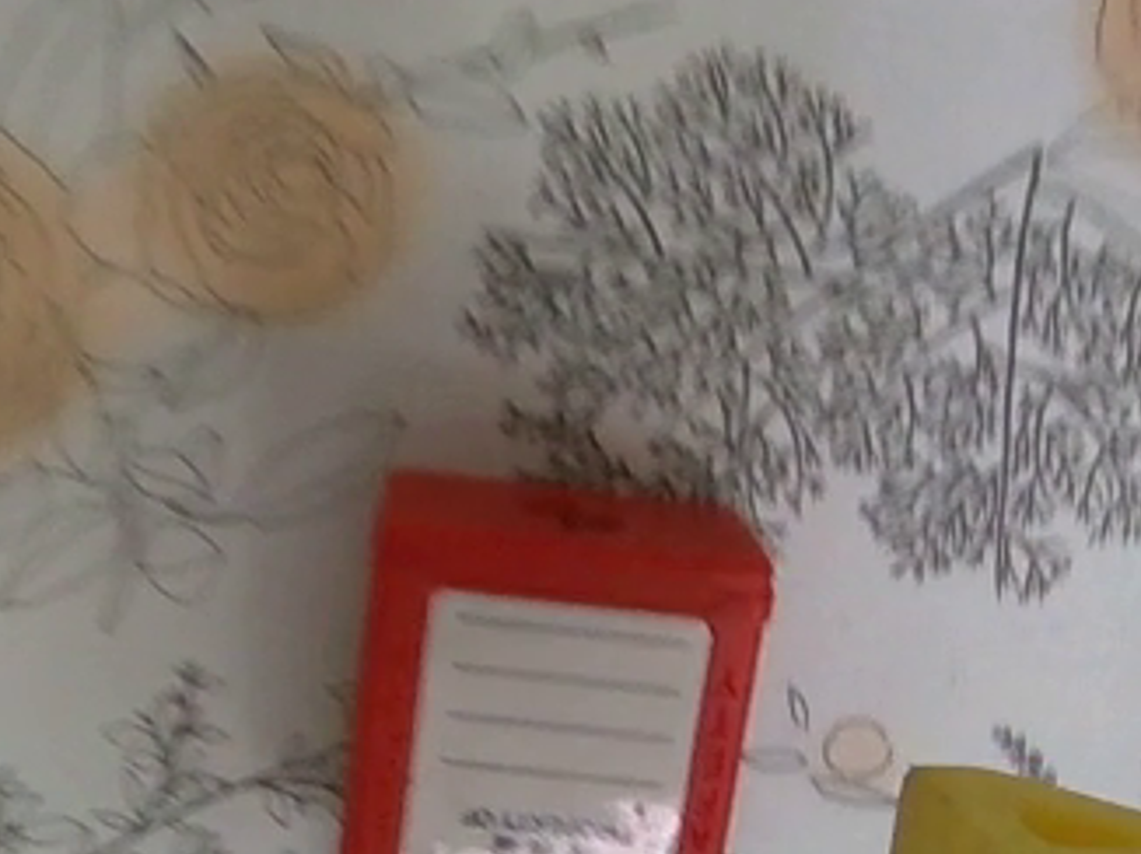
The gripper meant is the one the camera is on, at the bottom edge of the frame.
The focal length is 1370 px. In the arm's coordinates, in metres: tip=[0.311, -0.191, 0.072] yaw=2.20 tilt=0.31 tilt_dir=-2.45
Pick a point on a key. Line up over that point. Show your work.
Key: pixel (544, 726)
Spot straight below the gripper: (426, 646)
Error right in the picture ≈ 0.011 m
Error up in the picture ≈ -0.008 m
Picture right, in the arm's axes = (cos(yaw), sin(yaw)) = (cos(2.20), sin(2.20)) = (-0.589, 0.808)
Picture up, in the arm's axes = (-sin(yaw), cos(yaw)) = (-0.808, -0.589)
Move = error right × picture right + error up × picture up = 0.011 × (-0.589, 0.808) + (-0.008) × (-0.808, -0.589) = (0.000, 0.014) m
Goal = tip + move = (0.311, -0.191) + (0.000, 0.014) = (0.311, -0.177) m
Length of the move = √(0.000² + 0.014²) = 0.014 m
Lined up before the move (within 0.02 m)? 0.014 < 0.02, so yes
